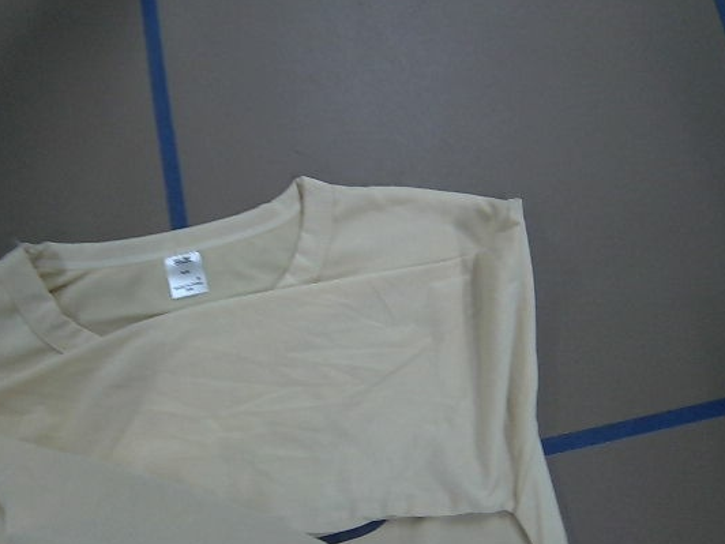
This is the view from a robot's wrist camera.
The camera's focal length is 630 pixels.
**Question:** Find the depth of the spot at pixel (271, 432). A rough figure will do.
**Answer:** Roughly 356 mm

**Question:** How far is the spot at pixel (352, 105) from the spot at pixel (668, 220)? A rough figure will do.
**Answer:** Roughly 218 mm

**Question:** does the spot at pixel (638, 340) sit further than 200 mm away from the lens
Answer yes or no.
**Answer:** Yes

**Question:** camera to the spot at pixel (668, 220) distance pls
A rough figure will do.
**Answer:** Roughly 420 mm

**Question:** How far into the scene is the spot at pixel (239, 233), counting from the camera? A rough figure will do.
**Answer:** Roughly 382 mm

